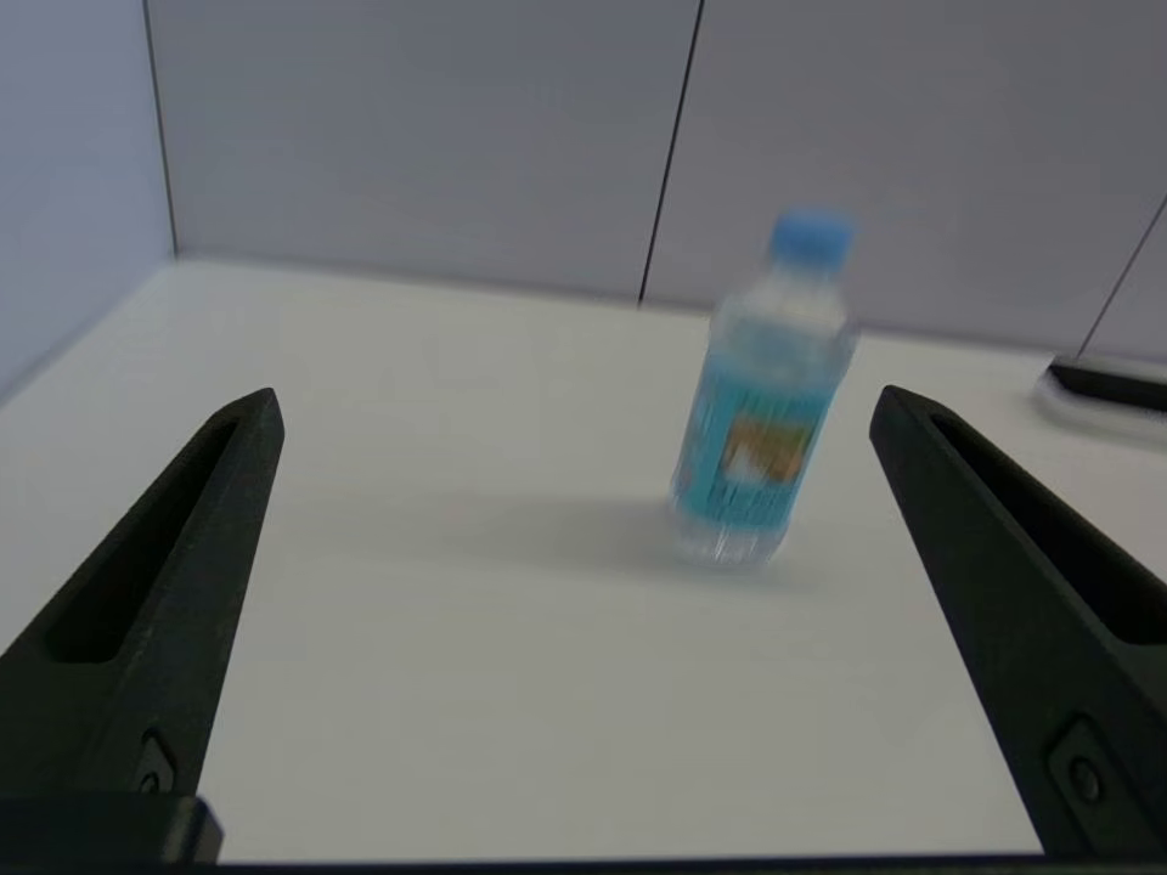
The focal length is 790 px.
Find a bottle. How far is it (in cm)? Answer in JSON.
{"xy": [784, 336], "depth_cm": 33.8}
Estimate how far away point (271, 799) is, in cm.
27.4
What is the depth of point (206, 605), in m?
0.088
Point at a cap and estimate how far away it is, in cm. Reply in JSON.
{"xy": [811, 235], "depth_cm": 32.4}
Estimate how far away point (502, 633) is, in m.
0.350
